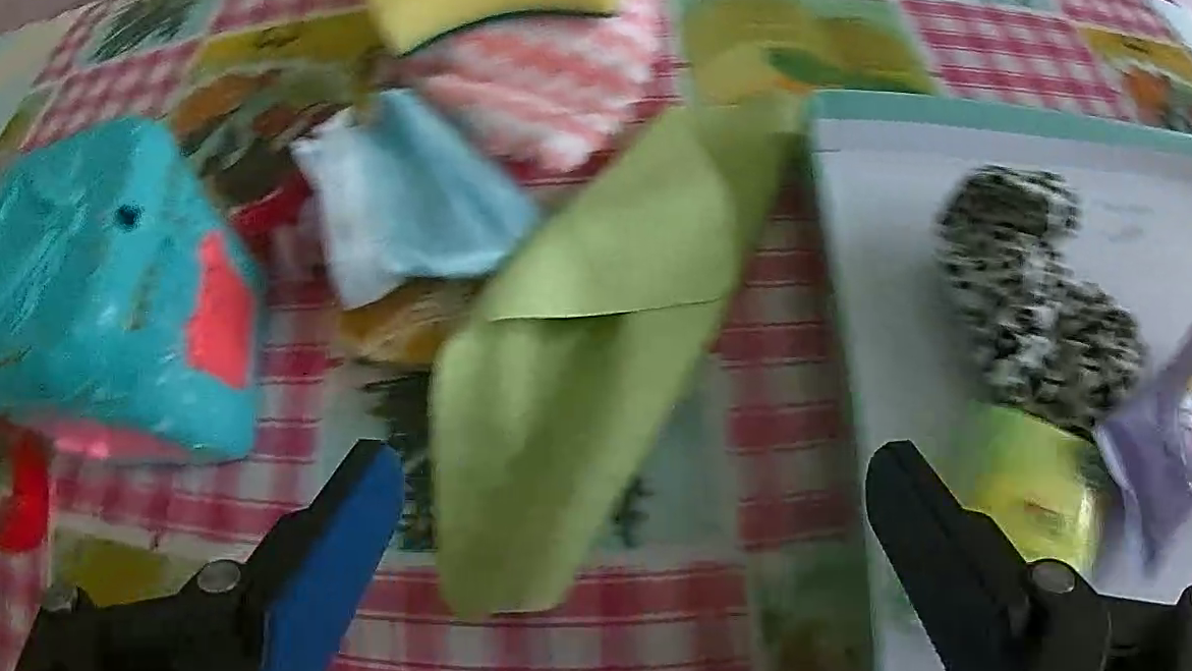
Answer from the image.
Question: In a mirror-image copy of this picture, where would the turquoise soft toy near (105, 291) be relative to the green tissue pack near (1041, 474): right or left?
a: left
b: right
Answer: b

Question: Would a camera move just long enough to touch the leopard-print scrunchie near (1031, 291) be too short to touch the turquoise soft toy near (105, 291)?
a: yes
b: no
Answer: b

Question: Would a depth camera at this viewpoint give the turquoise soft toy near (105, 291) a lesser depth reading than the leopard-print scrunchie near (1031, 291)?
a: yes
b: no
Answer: a

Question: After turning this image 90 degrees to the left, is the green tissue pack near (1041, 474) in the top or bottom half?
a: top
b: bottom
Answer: a

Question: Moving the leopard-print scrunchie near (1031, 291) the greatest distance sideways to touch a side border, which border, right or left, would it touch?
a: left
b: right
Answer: a

